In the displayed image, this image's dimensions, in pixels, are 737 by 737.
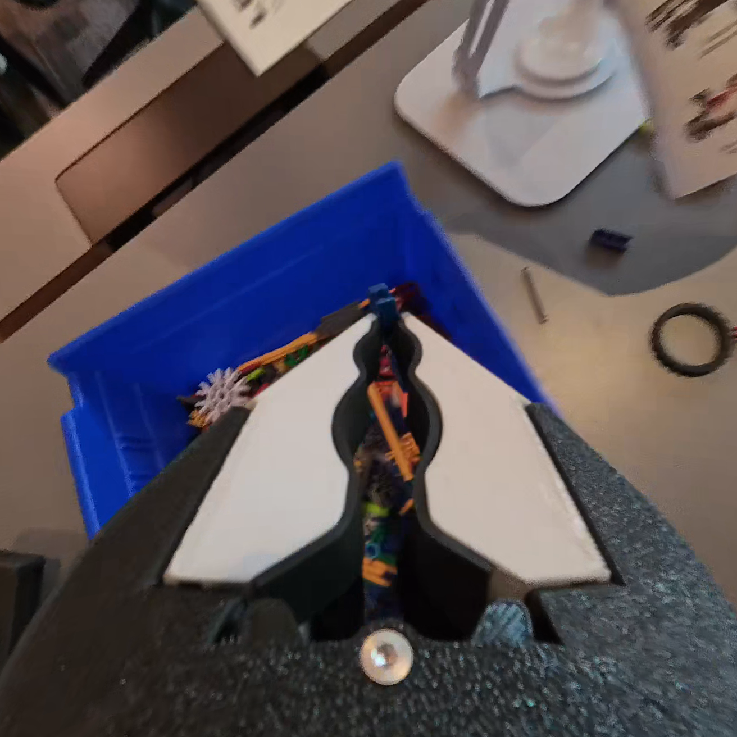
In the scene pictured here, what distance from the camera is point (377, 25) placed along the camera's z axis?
0.391m

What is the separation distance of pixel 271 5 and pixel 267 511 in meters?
0.178

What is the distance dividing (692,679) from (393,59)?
440mm

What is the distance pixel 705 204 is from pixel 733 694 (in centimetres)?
33.2

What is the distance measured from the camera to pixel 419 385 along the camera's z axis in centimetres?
10.1

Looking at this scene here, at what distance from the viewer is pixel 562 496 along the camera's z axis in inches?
2.89

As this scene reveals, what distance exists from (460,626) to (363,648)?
0.225m

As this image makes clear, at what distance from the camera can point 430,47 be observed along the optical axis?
1.215 ft

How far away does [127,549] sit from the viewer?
0.069m

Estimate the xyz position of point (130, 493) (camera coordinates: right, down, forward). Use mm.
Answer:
(-124, 65, 246)

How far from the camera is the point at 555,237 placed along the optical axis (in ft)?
1.003

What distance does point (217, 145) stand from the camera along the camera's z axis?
39.9 cm

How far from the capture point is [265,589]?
0.208 feet

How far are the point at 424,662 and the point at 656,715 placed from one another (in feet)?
0.079

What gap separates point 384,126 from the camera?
14.23 inches

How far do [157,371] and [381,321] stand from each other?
8.19 inches

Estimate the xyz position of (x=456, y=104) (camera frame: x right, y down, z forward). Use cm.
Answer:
(6.9, -20.5, 34.6)

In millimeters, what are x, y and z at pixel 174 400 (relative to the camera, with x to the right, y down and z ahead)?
(-132, 22, 319)
